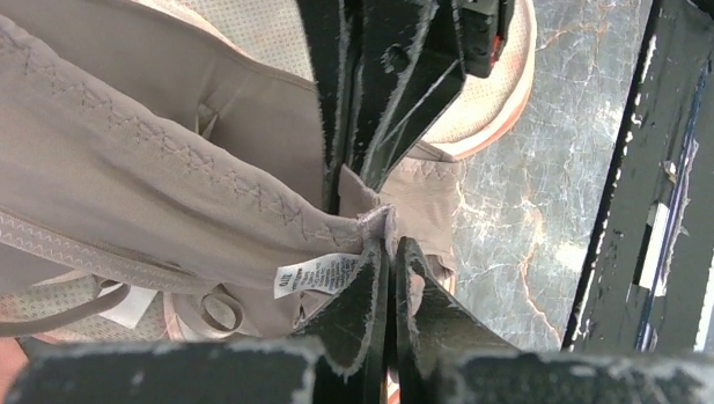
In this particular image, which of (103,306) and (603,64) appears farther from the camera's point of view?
(603,64)

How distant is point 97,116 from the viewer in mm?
157

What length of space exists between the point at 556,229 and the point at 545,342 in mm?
80

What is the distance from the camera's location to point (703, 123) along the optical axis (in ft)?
1.31

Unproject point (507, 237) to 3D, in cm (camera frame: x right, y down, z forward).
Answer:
(10.4, 2.5, 34.0)

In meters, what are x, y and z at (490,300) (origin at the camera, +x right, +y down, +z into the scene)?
(0.090, 0.066, 0.334)

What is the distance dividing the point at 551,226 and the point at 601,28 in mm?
167

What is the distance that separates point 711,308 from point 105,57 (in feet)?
1.49

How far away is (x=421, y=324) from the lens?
85 millimetres

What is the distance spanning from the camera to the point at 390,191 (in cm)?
28.8

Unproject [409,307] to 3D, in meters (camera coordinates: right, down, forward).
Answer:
(0.010, 0.019, 0.092)

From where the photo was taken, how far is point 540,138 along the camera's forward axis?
354 mm

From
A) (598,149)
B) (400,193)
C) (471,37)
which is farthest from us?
(598,149)

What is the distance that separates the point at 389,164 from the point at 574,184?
21.4 cm

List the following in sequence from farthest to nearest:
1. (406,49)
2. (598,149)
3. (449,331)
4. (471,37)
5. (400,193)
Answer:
(598,149) > (400,193) > (471,37) > (406,49) > (449,331)

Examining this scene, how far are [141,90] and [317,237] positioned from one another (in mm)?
130

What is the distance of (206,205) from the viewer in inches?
6.42

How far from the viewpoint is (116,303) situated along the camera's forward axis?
250 mm

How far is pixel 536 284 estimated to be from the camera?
1.131ft

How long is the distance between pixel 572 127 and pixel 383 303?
31.7 centimetres

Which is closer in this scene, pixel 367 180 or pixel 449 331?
pixel 449 331

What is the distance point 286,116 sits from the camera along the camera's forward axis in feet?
0.84

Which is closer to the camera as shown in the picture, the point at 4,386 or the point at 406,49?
the point at 406,49
